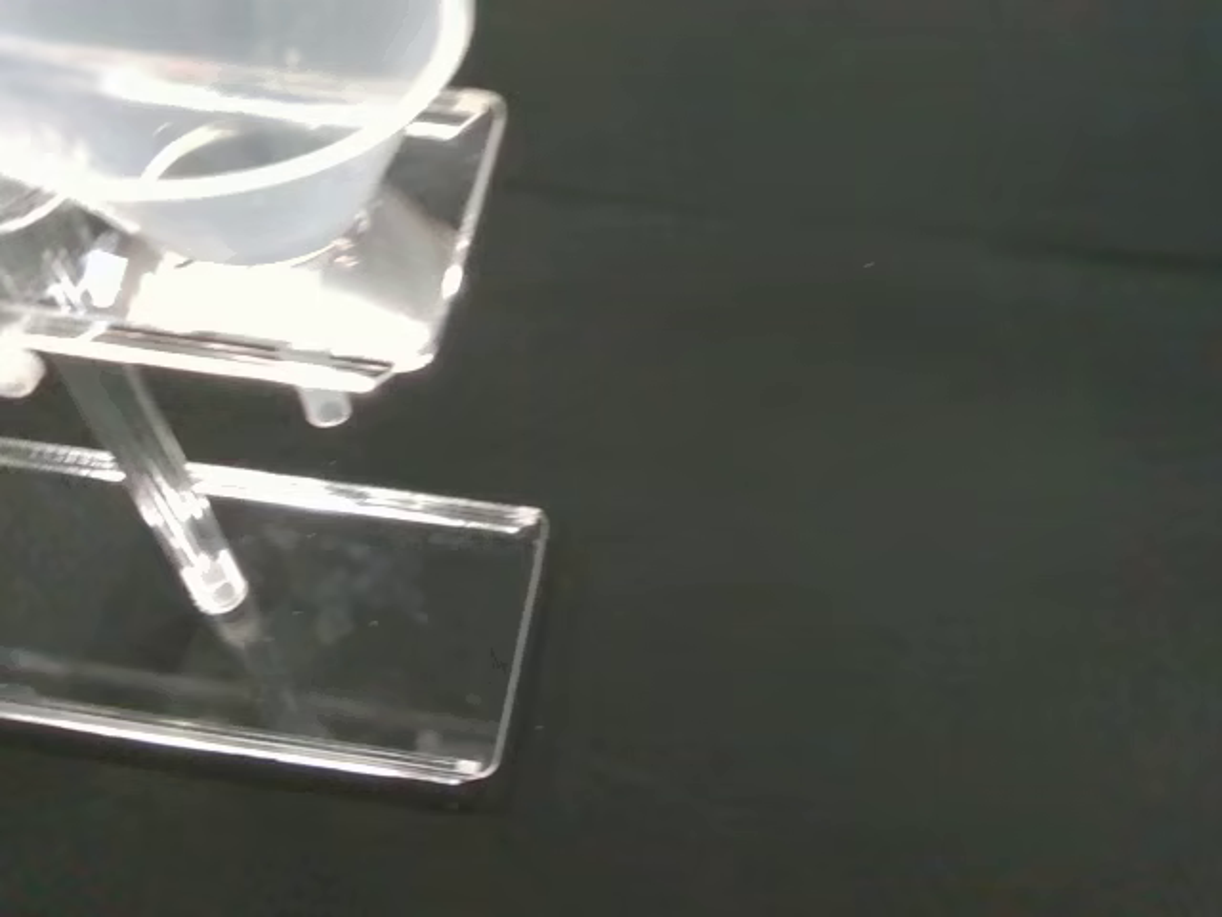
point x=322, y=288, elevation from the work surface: 18 centimeters
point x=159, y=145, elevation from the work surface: 19 centimeters
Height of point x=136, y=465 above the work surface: 8 centimeters
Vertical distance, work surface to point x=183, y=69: 20 centimeters
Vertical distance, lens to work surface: 34 centimeters
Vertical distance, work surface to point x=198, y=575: 3 centimeters
